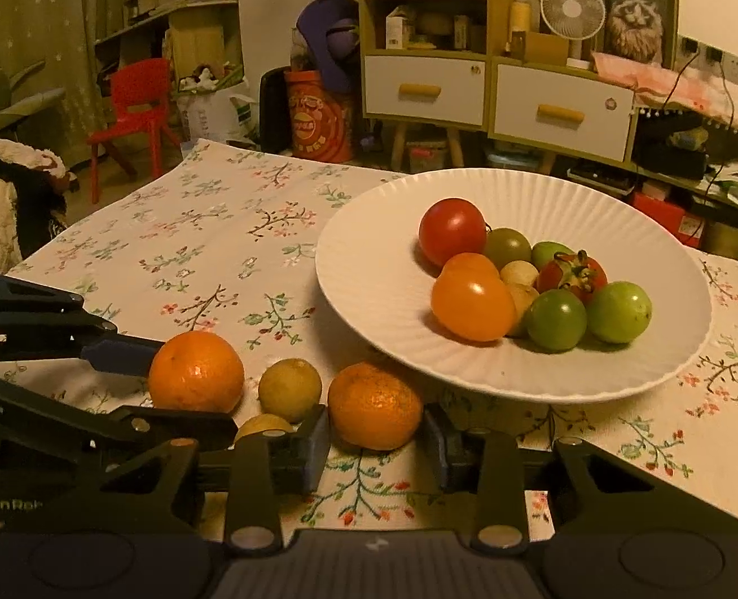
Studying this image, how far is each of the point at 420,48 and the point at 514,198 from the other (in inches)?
32.07

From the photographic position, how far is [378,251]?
18.7cm

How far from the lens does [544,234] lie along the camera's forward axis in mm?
207

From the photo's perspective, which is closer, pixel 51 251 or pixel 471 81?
pixel 51 251

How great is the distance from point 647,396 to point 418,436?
92 mm

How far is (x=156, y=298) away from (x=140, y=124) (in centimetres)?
115.4

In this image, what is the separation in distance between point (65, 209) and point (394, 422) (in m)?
0.52

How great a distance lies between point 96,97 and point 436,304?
194.0 centimetres

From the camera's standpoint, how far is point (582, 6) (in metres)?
0.66

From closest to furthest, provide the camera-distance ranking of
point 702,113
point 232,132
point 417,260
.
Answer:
1. point 417,260
2. point 702,113
3. point 232,132

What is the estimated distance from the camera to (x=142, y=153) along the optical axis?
1370mm

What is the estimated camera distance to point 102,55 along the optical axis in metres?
1.34

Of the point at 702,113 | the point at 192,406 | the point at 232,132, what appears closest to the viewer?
the point at 192,406

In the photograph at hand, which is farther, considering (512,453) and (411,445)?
(411,445)

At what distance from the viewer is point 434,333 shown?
0.14m

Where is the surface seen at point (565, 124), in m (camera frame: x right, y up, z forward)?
(0.404, 0.367, 0.749)

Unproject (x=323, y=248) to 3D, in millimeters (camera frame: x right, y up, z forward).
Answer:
(-18, 21, 168)

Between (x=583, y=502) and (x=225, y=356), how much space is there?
0.11 metres

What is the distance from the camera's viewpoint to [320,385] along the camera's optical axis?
13.9 centimetres

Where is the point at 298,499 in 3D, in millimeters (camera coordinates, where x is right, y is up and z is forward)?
(-21, -60, 114)

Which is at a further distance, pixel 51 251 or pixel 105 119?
pixel 105 119

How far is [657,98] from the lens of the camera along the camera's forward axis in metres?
0.61

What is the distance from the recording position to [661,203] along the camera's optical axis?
0.72 m
